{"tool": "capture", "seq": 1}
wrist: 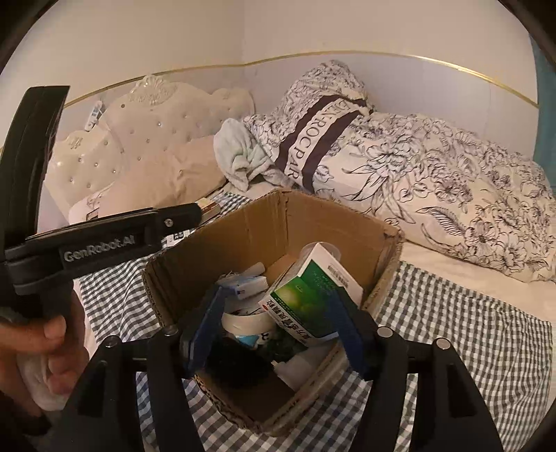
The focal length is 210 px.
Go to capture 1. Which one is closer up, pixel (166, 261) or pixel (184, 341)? pixel (184, 341)
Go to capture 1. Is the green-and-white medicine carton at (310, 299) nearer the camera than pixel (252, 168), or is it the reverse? the green-and-white medicine carton at (310, 299)
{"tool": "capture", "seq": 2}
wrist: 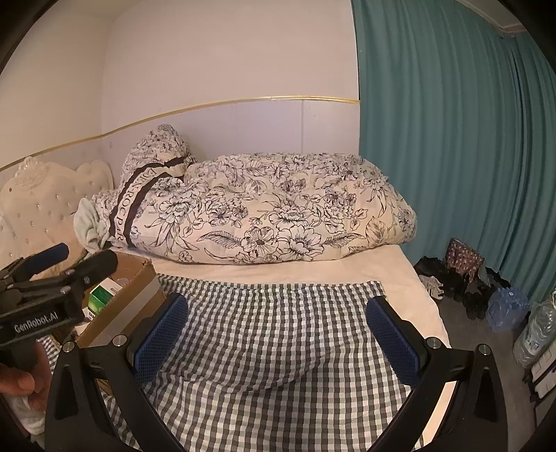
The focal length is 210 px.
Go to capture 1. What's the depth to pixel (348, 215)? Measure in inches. 11.9 in
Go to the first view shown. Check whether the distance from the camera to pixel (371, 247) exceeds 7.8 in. yes
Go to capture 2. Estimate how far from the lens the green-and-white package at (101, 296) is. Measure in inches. 11.9 in
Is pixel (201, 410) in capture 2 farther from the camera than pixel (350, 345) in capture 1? yes
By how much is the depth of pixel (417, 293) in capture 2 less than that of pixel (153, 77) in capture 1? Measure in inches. 18.1 in
